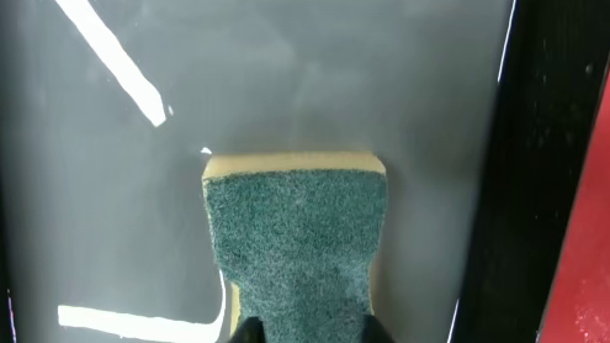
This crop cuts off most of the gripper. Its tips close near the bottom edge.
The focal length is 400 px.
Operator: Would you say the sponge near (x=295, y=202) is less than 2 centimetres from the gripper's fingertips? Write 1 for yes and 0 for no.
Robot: 0
